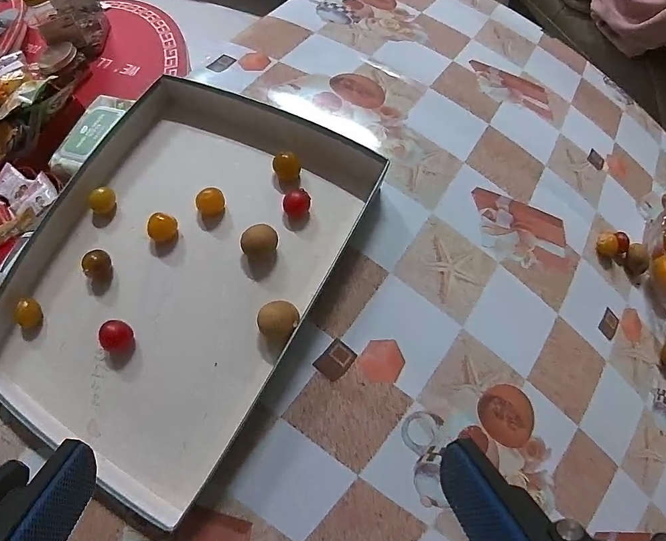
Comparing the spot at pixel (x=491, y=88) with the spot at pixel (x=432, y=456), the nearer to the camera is the spot at pixel (x=432, y=456).
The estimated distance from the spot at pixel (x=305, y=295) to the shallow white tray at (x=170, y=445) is 13.9 cm.
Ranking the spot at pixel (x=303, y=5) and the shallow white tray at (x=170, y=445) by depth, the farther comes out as the spot at pixel (x=303, y=5).
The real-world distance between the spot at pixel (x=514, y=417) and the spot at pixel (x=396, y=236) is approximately 16.2 cm.
